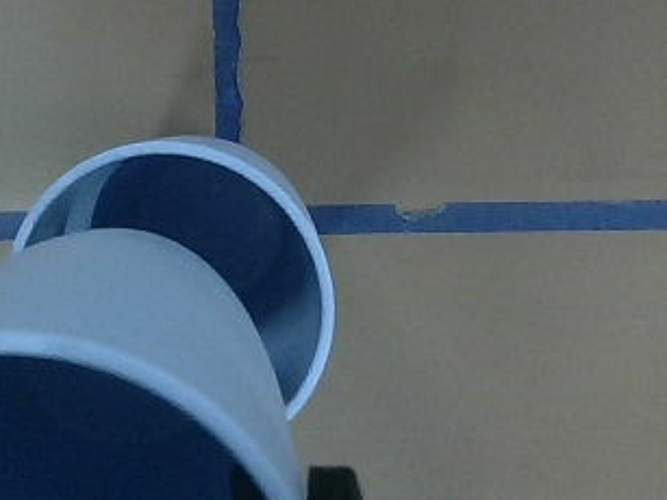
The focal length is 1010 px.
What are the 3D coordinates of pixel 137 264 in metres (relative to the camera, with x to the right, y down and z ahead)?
(-0.038, 0.003, 0.196)

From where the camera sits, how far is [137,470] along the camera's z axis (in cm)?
22.2

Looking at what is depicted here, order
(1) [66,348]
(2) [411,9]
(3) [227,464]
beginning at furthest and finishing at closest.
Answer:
(2) [411,9], (3) [227,464], (1) [66,348]

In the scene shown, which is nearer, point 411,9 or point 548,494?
point 411,9

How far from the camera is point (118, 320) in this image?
0.481ft

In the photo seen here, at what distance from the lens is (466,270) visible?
0.34 meters

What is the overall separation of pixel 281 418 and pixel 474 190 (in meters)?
0.18

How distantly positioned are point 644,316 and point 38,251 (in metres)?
0.22

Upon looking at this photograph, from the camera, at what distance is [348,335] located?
0.35 meters

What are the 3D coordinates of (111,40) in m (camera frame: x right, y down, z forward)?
(-0.073, -0.069, 0.326)

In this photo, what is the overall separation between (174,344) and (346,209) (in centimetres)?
19.6

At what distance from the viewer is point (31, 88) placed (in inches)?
12.95

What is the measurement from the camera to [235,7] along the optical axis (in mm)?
324

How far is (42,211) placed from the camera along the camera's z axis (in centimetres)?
24.3

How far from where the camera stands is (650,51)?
1.080 feet

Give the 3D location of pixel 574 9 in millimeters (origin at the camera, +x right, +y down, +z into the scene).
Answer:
(76, -76, 326)

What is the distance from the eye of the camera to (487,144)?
0.34m

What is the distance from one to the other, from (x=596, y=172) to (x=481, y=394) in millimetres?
83

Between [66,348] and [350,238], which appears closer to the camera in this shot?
[66,348]

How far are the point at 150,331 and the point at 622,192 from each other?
22.8cm

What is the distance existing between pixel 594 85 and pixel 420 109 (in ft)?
0.18

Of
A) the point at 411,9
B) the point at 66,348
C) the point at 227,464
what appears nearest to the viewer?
the point at 66,348

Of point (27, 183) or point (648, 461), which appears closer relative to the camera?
point (27, 183)
